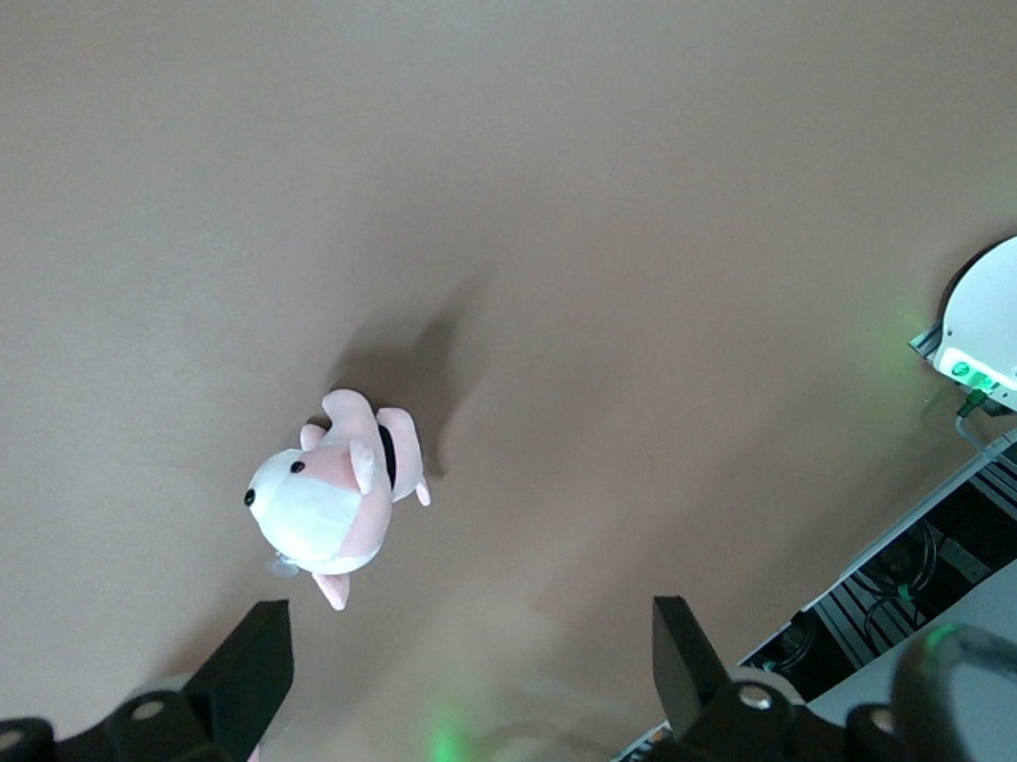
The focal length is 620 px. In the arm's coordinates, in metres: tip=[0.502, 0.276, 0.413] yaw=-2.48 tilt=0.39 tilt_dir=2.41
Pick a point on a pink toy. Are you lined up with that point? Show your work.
Pink toy: pixel (320, 499)
Going straight down, the gripper lands at: (456, 224)
Offset right in the image ≈ -0.113 m
Offset up in the image ≈ -0.166 m
Image right, in the arm's axes = (cos(yaw), sin(yaw)) = (cos(-2.48), sin(-2.48)) = (-0.789, -0.614)
Image up, in the arm's axes = (-sin(yaw), cos(yaw)) = (0.614, -0.789)
Move = offset right × image right + offset up × image up = -0.113 × (-0.789, -0.614) + (-0.166) × (0.614, -0.789) = (-0.013, 0.200) m
Goal = tip + move = (0.502, 0.276) + (-0.013, 0.200) = (0.489, 0.476) m
Distance to move = √((-0.013)² + 0.200²) = 0.200 m
Lined up (within 0.02 m)? 0.200 ≥ 0.02, so no
